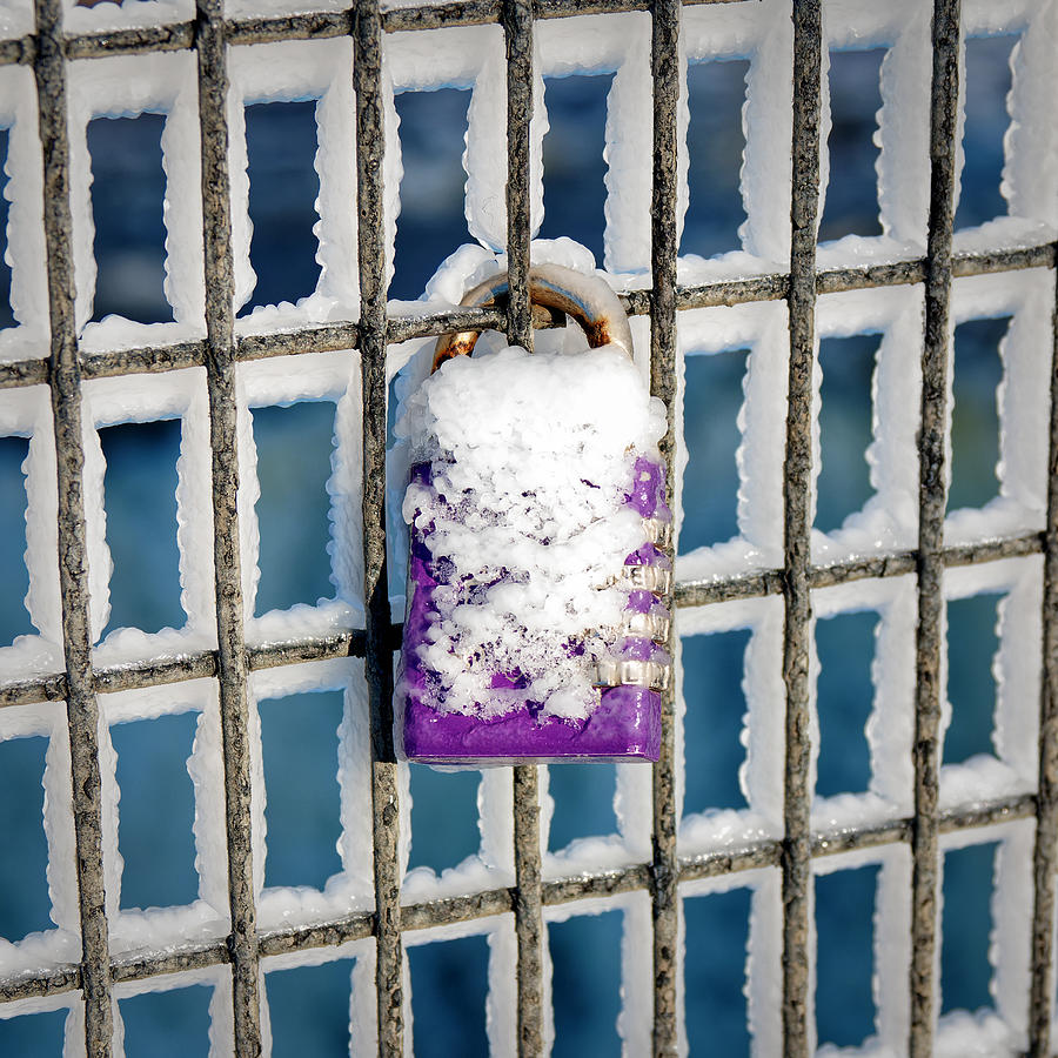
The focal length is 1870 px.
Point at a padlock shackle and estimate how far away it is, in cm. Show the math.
Location: (544, 305)
Edges: (441, 335), (620, 302)
Size in pixels = sqrt((620 - 441)^2 + (335 - 302)^2) = 182 px
Actual size: about 2.8 cm
Distance from the camera = focal length * actual size / size in pixels = 1870 * 2.8 / 182 = 28.8 cm
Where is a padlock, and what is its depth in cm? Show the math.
Location: (535, 547)
Edges: (521, 762), (549, 265)
Size in pixels = sqrt((549 - 521)^2 + (762 - 265)^2) = 498 px
Actual size: about 7.4 cm
Distance from the camera = focal length * actual size / size in pixels = 1870 * 7.4 / 498 = 27.8 cm
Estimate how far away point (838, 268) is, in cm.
31.1
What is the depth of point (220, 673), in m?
0.298
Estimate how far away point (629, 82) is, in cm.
30.0
